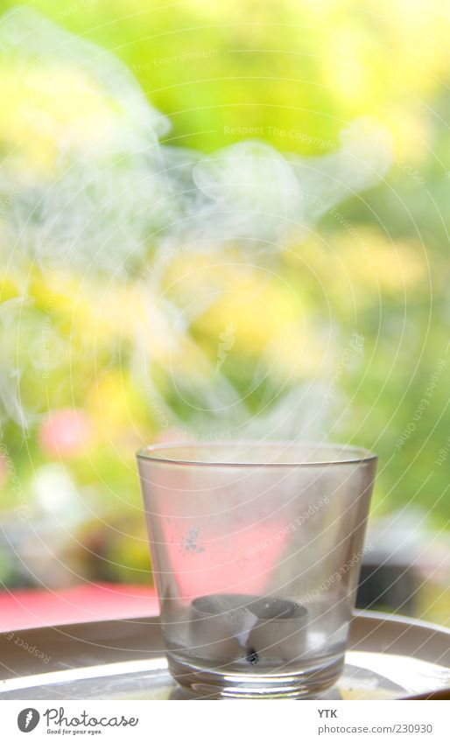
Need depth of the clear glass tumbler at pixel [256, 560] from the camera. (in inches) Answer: 13.9
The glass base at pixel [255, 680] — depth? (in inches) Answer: 14.5
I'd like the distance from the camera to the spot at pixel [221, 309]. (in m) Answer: 0.470
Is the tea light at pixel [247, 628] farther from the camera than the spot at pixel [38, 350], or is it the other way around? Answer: spot at pixel [38, 350]
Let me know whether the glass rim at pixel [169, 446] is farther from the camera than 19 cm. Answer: yep
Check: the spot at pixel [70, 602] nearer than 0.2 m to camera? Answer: nope
